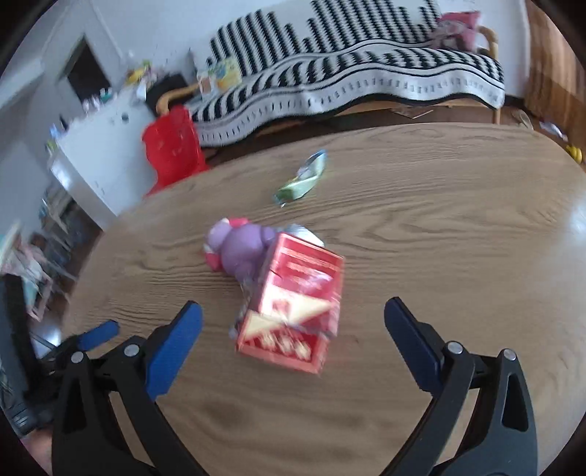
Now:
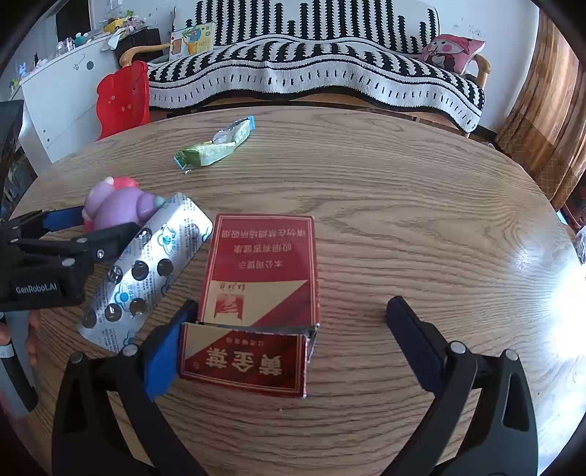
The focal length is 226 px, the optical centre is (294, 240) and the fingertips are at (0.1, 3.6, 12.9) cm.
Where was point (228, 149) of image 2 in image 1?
[313, 182]
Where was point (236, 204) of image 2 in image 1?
[333, 224]
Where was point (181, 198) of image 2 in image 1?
[297, 227]
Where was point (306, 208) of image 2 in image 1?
[381, 221]
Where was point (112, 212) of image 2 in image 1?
[238, 245]
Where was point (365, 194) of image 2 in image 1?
[423, 200]
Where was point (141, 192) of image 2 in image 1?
[260, 226]
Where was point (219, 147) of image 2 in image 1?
[306, 181]
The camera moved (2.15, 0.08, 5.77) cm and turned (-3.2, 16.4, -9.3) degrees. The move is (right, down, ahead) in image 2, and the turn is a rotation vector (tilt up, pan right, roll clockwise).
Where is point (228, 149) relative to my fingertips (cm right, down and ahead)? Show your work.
Match in image 1: (313, 182)
Lens distortion: too large to triangulate
Depth: about 19.4 cm
Right of the camera: about -6.2 cm
Down from the camera: about -8.5 cm
From the fingertips = (right, down, depth) - fingertips = (-6.2, -8.5, 19.4) - (0.1, 3.6, 12.9) = (-6.3, -12.1, 6.5) cm
Between the fingers? no
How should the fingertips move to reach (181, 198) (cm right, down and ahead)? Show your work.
Match in image 1: (297, 227)
Lens distortion: too large to triangulate
Depth: about 12.9 cm
Right of the camera: about -7.1 cm
Down from the camera: about -2.6 cm
From the fingertips = (right, down, depth) - fingertips = (-7.1, -2.6, 12.9) - (0.1, 3.6, 12.9) = (-7.2, -6.2, 0.0) cm
Between the fingers? no
